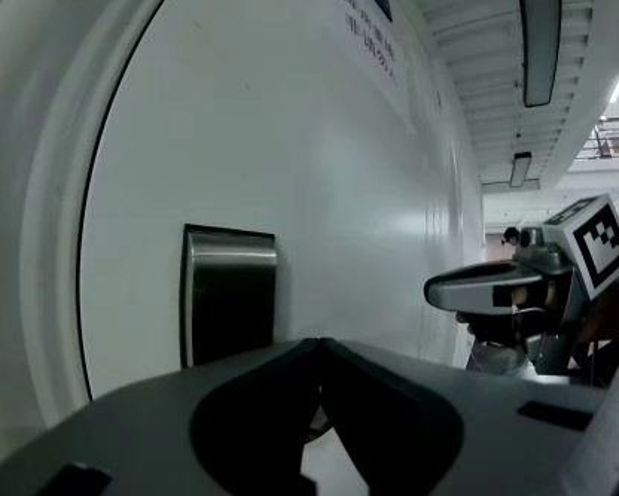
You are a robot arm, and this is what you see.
The surface at 389,252 has a depth from the camera of 14 inches.
The camera depth at the surface at 421,192 is 19 inches.
Between the surface at 395,100 and the surface at 317,319, the one closer to the camera is the surface at 317,319.
